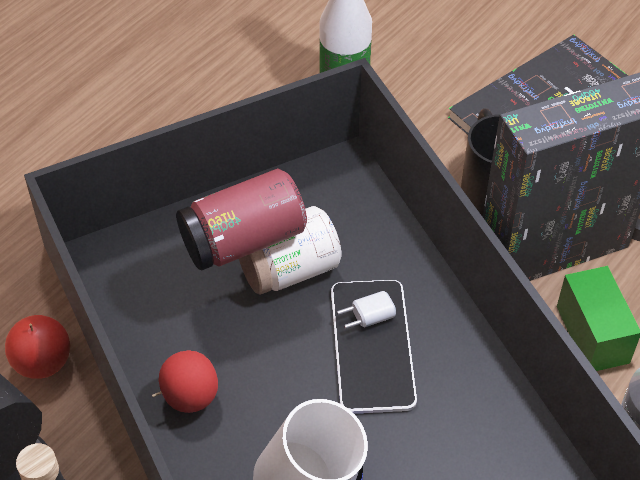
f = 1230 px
Q: The box at (567, 177) closer than 300 cm to the lens?
A: Yep.
Q: How far away does the spot at (249, 459) sit from the point where this was shot in cm? Round it.
A: 120
Q: Depth to the spot at (395, 430), please. Give it in cm. Round it.
A: 122
Q: Checking: how far is the plug at (371, 309) from my camera right now in cm? Round it.
A: 128
Q: Tell me the distance from the camera to the jar at (295, 256). Give it in cm. Round it.
A: 128
Q: What's the 3D distance the box at (567, 177) to the jar at (295, 256) in cm? Round it.
A: 29
